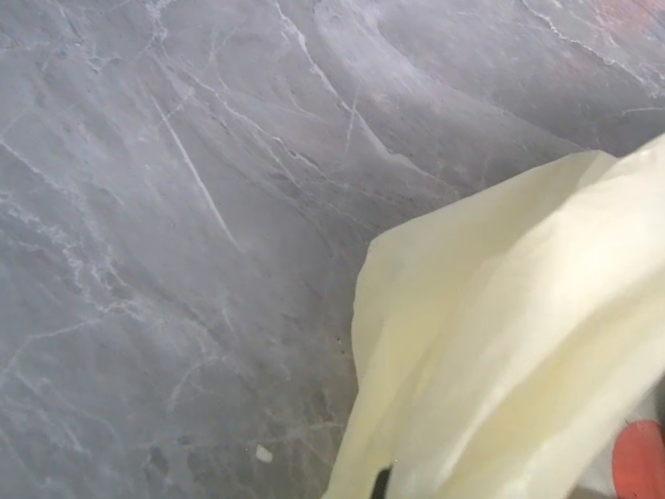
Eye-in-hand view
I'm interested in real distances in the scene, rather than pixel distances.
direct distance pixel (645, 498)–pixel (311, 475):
14.0 centimetres
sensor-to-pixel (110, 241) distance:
18.0 centimetres
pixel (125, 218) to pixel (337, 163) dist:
8.3 centimetres
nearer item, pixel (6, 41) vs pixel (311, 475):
pixel (311, 475)
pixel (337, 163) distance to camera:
21.0 centimetres
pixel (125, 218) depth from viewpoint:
18.4 centimetres
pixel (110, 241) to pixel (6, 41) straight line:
8.7 centimetres
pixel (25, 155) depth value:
18.5 centimetres
